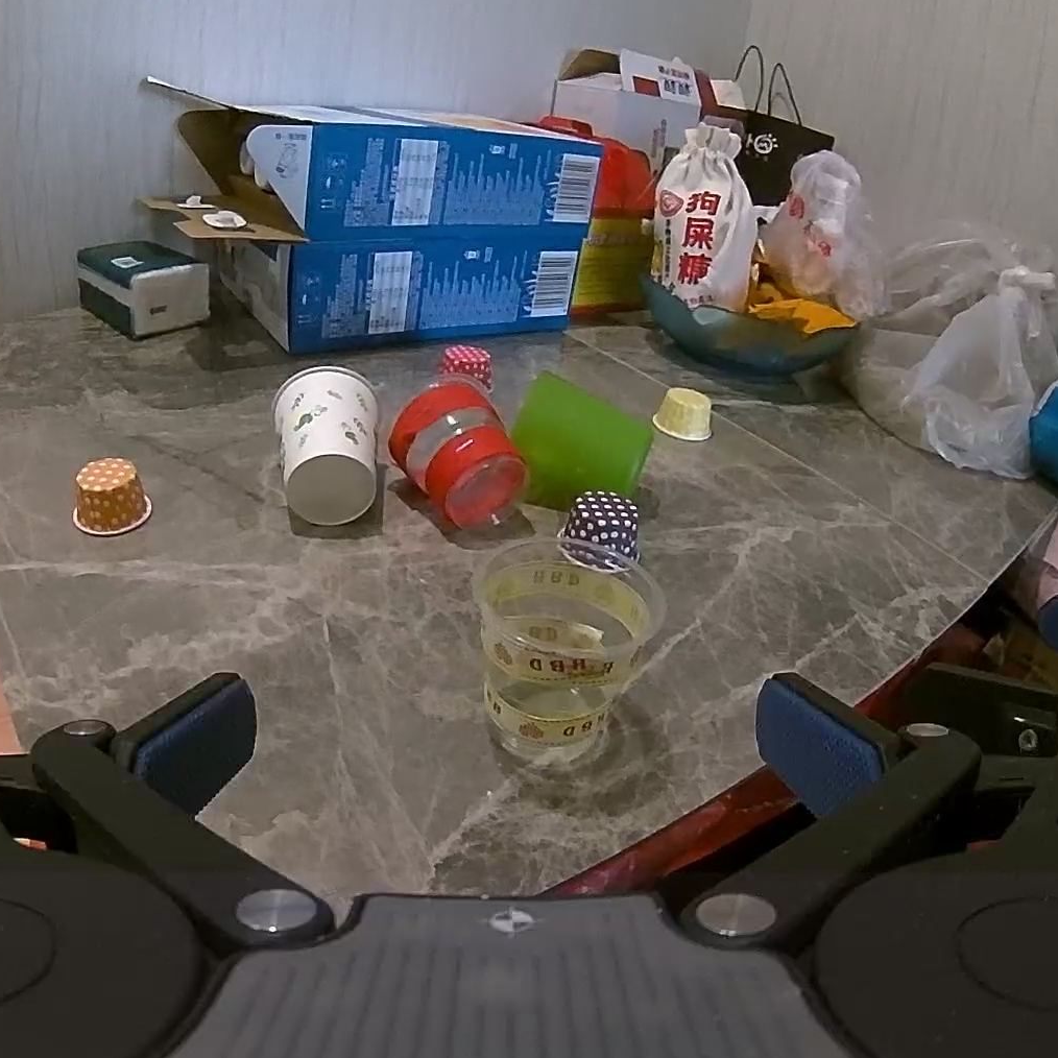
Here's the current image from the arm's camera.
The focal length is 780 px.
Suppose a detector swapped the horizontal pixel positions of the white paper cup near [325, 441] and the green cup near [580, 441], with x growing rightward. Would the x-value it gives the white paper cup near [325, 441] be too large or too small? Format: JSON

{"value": "too large"}

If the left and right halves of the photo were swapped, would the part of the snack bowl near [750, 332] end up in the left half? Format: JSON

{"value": "yes"}

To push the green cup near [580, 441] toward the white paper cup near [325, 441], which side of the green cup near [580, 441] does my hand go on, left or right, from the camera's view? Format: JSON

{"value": "right"}

